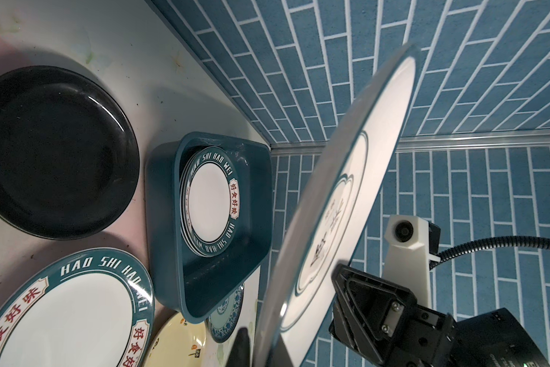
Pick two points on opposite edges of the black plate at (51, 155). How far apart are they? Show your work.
Physical size ≈ 14.1 cm
Edges: (7, 221), (96, 84)
Size in the image = √((96 − 7)² + (221 − 84)²) = 163 px
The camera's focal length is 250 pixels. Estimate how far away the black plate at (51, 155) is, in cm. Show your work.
Distance from the camera = focal length × physical size / size in the image = 250 × 14.1 / 163 = 21.6 cm
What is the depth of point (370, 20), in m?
0.362
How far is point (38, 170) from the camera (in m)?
0.222
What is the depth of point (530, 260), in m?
0.587
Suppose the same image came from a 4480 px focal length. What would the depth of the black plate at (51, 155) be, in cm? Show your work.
Distance from the camera = focal length × physical size / size in the image = 4480 × 14.1 / 163 = 387.5 cm
